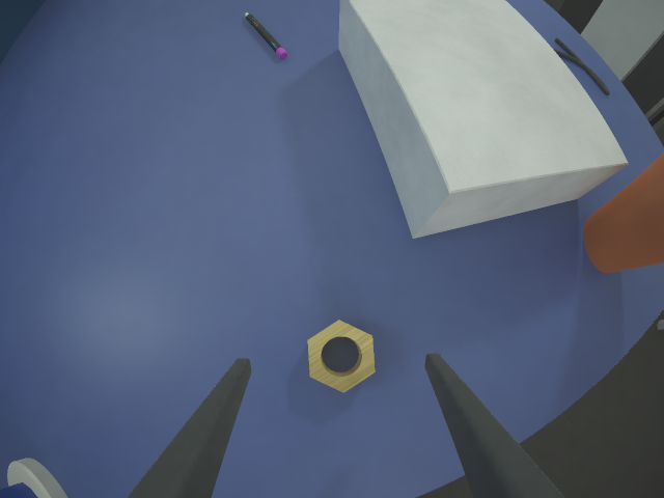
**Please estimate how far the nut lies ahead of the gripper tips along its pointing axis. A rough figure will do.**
About 0.02 m.

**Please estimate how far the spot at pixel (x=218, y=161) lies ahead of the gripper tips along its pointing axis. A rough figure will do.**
About 0.10 m.

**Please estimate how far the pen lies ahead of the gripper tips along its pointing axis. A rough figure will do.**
About 0.16 m.

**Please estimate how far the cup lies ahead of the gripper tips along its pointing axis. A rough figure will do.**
About 0.03 m.

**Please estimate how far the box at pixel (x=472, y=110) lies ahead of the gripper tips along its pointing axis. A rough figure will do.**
About 0.04 m.

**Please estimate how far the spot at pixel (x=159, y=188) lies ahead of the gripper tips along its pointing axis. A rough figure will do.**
About 0.09 m.

